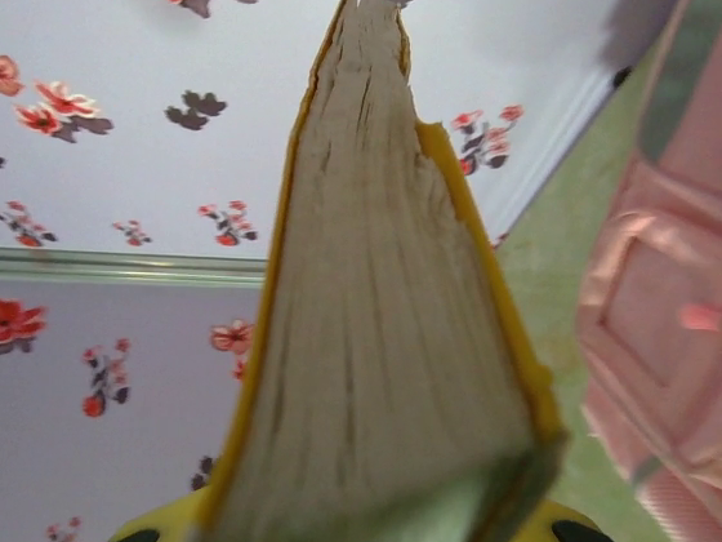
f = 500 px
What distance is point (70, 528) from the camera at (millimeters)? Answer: 612
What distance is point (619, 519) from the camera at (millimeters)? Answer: 431
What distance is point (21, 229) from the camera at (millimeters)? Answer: 692
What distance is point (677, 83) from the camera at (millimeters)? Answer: 295
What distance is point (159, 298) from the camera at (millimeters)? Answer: 767
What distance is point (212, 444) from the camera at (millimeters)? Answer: 684
